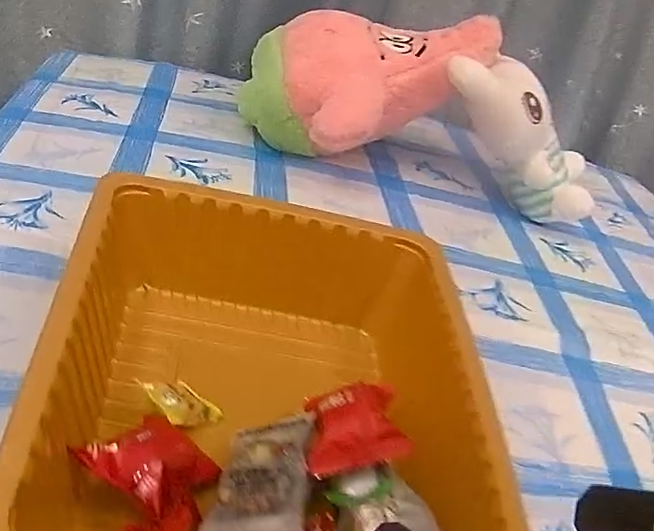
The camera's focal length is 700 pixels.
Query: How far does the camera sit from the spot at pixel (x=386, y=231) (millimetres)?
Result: 435 millimetres
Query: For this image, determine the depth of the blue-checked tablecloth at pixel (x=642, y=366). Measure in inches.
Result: 20.4 inches
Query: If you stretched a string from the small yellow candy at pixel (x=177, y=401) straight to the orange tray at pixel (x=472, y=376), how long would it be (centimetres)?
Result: 15.0 centimetres
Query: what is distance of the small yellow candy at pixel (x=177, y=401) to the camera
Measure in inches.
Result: 13.5 inches
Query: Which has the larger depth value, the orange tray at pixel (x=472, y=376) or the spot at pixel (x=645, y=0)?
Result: The spot at pixel (x=645, y=0)
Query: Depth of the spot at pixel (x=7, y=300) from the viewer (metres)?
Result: 0.375 metres
